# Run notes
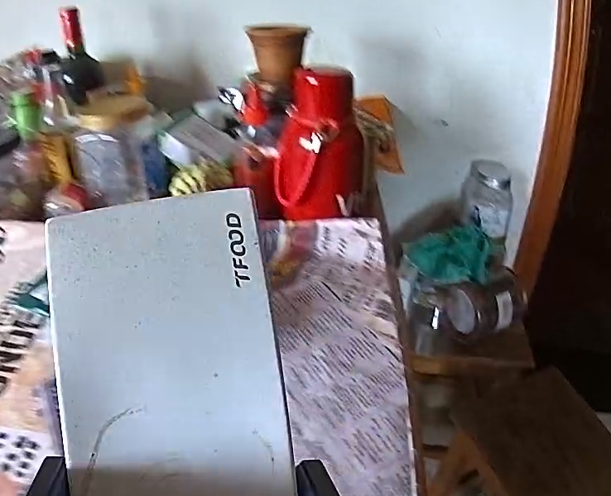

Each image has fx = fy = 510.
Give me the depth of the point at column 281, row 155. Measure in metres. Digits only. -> 0.619
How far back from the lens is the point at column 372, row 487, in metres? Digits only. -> 0.348
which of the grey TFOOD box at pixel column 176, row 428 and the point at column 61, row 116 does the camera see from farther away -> point at column 61, row 116
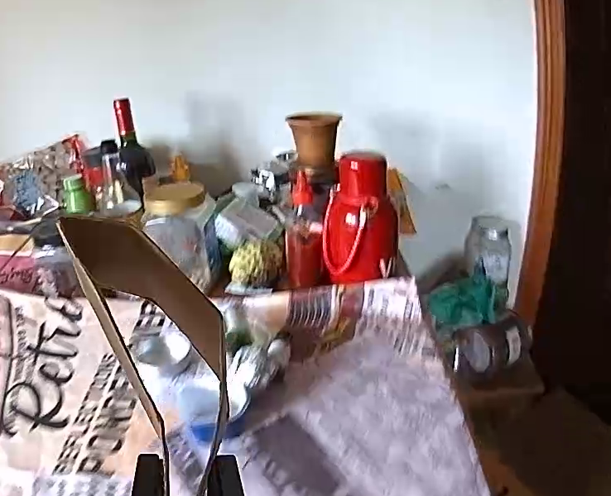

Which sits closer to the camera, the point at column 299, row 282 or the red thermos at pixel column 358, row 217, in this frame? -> red thermos at pixel column 358, row 217
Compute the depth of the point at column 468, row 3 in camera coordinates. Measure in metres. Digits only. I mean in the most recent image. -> 0.894
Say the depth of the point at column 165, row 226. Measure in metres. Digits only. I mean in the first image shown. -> 0.109
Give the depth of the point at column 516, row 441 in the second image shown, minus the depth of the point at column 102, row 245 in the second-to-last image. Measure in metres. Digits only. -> 0.730
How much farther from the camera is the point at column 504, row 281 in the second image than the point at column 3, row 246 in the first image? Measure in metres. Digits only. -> 0.446
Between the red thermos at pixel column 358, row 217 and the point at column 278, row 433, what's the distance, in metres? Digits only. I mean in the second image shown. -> 0.306
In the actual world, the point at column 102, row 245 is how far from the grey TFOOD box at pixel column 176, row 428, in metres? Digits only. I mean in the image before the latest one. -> 0.043
